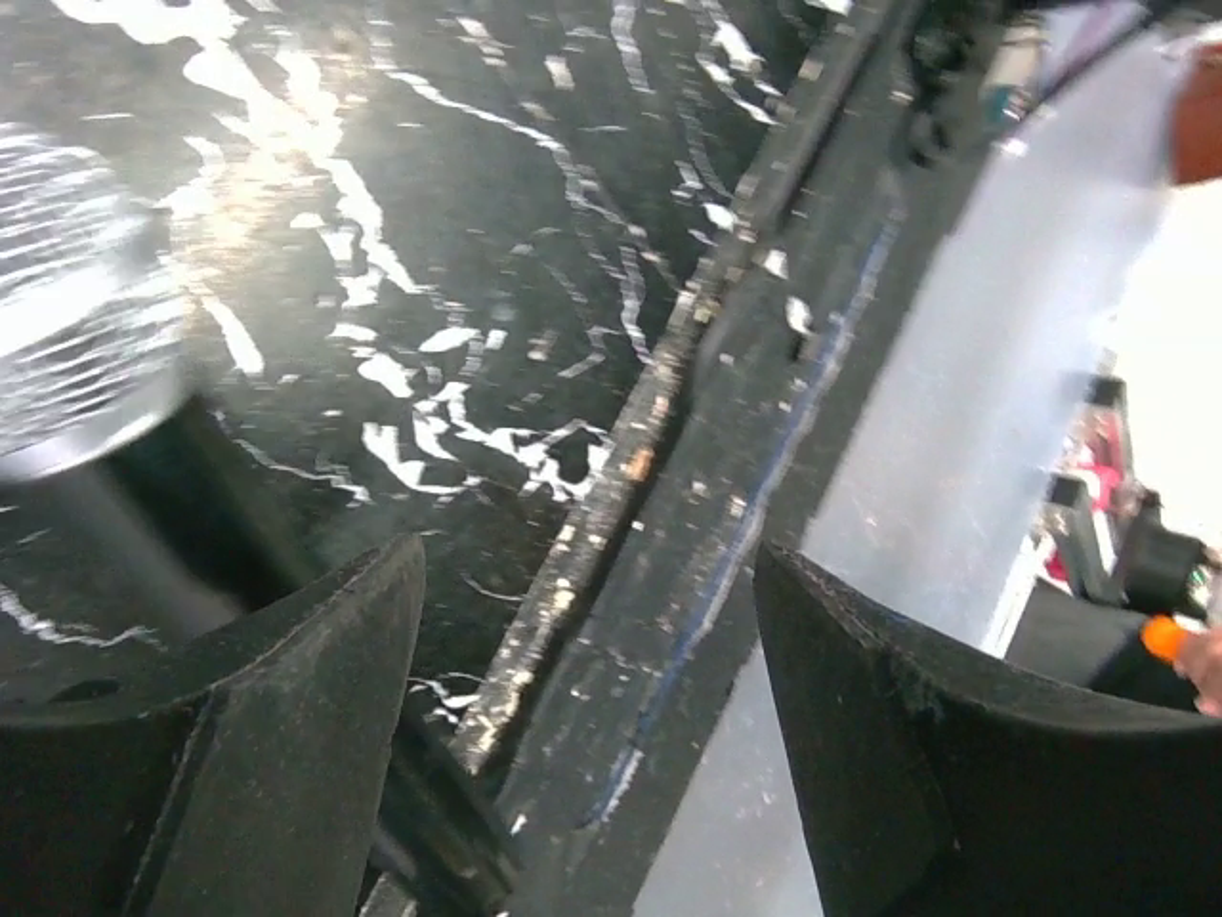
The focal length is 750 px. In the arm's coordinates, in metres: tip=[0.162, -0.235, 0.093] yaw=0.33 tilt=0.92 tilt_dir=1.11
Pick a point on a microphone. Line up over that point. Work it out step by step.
Microphone: at (117, 449)
Spot straight below the gripper: (388, 470)
Gap right in the image ≈ -0.070 m
Gap up in the image ≈ 0.027 m
Image right, in the arm's axes = (cos(yaw), sin(yaw)) = (cos(0.33), sin(0.33)) = (0.946, 0.324)
Image up, in the arm's axes = (-sin(yaw), cos(yaw)) = (-0.324, 0.946)
Move = gap right × image right + gap up × image up = -0.070 × (0.946, 0.324) + 0.027 × (-0.324, 0.946) = (-0.075, 0.003) m
Target = tip + move = (0.162, -0.235) + (-0.075, 0.003) = (0.087, -0.232) m
Distance to move = √((-0.075)² + 0.003²) = 0.075 m
Lined up before moving (within 0.02 m)? 0.075 ≥ 0.02, so no
